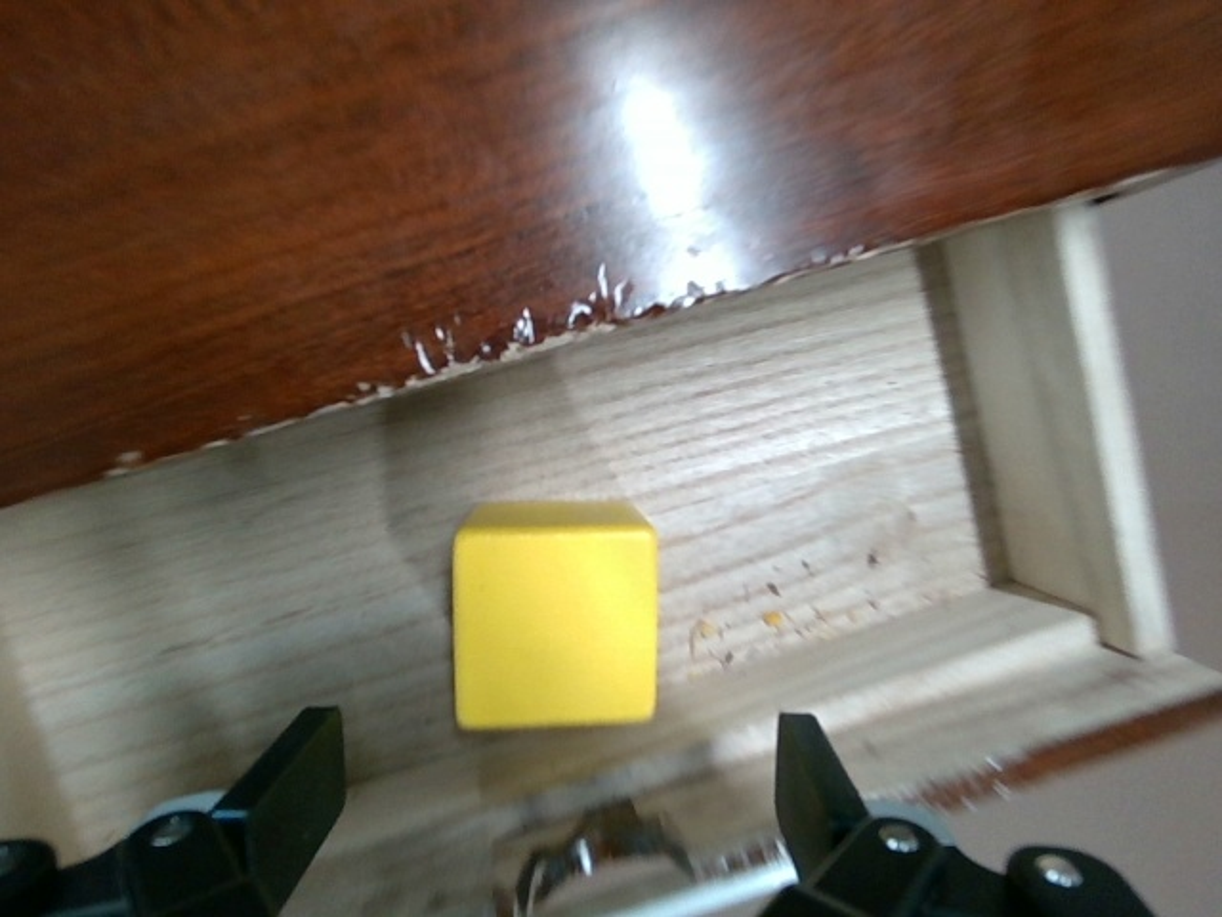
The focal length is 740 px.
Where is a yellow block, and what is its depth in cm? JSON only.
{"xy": [556, 616], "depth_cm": 18.1}
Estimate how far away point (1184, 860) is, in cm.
39.4
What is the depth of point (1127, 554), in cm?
19.2
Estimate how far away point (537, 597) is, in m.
0.180
